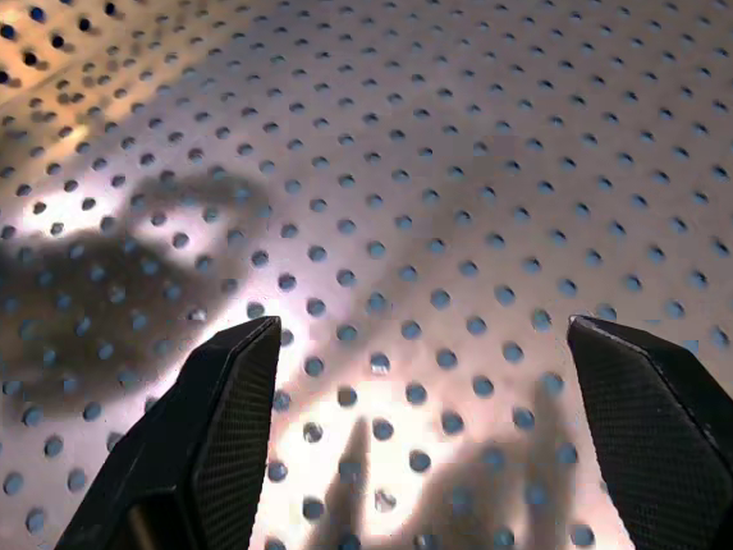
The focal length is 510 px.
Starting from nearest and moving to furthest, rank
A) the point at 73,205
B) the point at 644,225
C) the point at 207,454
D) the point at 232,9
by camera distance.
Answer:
the point at 207,454
the point at 644,225
the point at 73,205
the point at 232,9

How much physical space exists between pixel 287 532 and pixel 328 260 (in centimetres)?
8.9

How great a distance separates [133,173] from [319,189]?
0.268ft

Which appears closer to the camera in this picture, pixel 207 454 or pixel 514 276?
pixel 207 454

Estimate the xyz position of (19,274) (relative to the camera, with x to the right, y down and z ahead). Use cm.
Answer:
(-13.4, 0.0, 19.1)

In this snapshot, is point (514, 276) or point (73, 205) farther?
point (73, 205)

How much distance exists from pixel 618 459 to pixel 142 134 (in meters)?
0.217

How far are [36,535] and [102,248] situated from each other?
3.93 inches

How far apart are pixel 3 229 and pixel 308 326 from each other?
13.8 cm

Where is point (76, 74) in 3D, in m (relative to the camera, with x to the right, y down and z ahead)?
(-0.143, -0.099, 0.245)

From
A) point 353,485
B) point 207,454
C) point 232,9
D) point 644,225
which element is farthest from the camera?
point 232,9

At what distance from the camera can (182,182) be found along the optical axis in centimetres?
20.5

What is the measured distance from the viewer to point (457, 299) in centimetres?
16.9

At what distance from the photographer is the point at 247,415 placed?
80 mm

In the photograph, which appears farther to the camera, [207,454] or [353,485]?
[353,485]

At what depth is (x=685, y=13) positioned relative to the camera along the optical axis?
21.9 centimetres

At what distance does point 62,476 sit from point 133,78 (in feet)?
0.590

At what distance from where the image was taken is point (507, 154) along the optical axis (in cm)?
19.4

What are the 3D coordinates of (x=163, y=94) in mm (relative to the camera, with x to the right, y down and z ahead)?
(-94, -84, 231)

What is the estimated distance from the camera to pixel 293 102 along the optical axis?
21.9 centimetres

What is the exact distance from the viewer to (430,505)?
5.59 inches

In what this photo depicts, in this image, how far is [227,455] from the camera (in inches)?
2.76

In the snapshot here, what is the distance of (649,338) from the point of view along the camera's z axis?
0.084 meters
